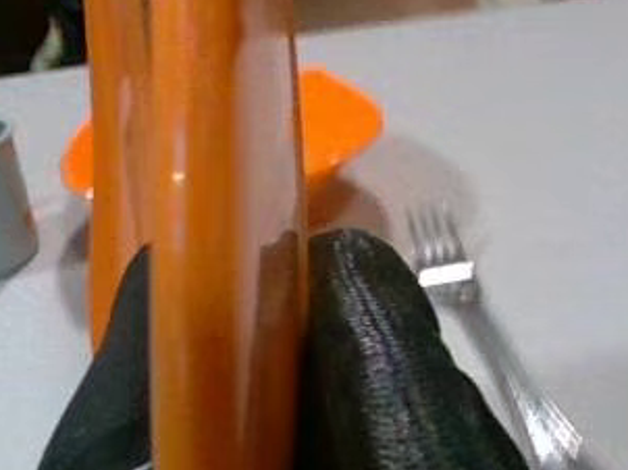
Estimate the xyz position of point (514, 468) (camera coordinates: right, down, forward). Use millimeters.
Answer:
(15, 17, 67)

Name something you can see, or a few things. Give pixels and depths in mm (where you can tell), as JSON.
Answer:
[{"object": "plate", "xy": [196, 119]}, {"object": "silver fork", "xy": [498, 350], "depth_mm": 363}]

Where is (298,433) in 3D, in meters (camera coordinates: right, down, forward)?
(-0.001, 0.016, 0.069)

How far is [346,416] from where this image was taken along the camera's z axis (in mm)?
67

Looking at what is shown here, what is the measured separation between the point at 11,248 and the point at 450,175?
25.7 centimetres

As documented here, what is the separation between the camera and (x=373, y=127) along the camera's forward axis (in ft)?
1.50

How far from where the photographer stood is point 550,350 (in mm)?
359

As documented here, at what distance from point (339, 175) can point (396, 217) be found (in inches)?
2.74

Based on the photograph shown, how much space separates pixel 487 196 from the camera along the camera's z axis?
478 mm

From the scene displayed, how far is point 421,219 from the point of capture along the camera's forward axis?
0.46 m

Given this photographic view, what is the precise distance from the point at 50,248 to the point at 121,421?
448 millimetres

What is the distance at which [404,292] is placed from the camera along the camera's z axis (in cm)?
7.9

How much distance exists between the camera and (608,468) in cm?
30.2

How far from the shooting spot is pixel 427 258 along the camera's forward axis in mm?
426

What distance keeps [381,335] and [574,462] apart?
25.7 centimetres
